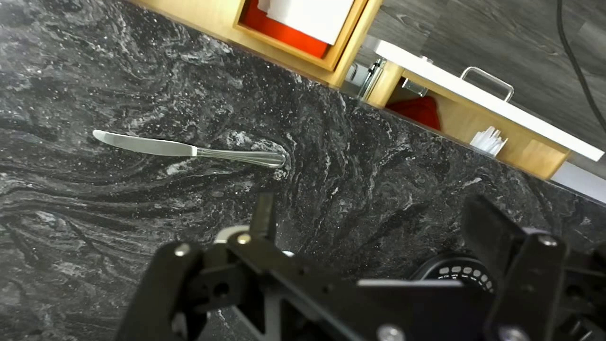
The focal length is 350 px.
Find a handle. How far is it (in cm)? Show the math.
Location: (270, 159)
Edges: (197, 153), (285, 161)
Span in pixels = √((285 - 197)² + (161 - 153)²) = 88 px
Physical span ≈ 11.0 cm
Depth = focal length × physical span / span in pixels = 350 × 11.0 / 88 = 43.8 cm
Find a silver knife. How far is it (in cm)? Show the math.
Location: (150, 146)
Edges: (96, 138), (284, 162)
Span in pixels = √((284 - 96)² + (162 - 138)²) = 190 px
Physical span ≈ 22.6 cm
Depth = focal length × physical span / span in pixels = 350 × 22.6 / 190 = 41.6 cm
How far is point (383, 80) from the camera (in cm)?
52.4
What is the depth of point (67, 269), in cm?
49.1
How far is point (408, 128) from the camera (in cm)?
46.3
